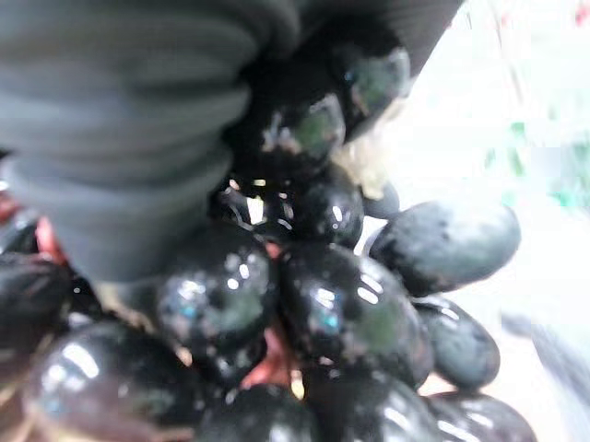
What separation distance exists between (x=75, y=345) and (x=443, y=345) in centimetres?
9.3

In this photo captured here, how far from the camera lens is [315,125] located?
62 mm

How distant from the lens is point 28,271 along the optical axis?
71 millimetres

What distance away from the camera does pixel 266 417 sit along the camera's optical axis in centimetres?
6.8

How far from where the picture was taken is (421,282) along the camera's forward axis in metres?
0.079

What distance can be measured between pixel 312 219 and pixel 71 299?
6.6cm

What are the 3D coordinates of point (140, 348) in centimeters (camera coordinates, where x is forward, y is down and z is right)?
(6.1, 2.4, -2.9)

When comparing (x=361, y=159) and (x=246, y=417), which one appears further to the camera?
(x=361, y=159)

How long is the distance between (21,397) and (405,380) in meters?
0.106

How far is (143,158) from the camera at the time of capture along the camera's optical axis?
0.048 meters

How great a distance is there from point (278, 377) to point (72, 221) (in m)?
0.055

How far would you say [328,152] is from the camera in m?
0.066

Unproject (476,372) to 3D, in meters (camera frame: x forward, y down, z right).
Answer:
(0.084, 0.039, 0.056)

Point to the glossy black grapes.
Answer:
(313, 305)

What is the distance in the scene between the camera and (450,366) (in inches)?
3.33

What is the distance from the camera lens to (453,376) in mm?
85
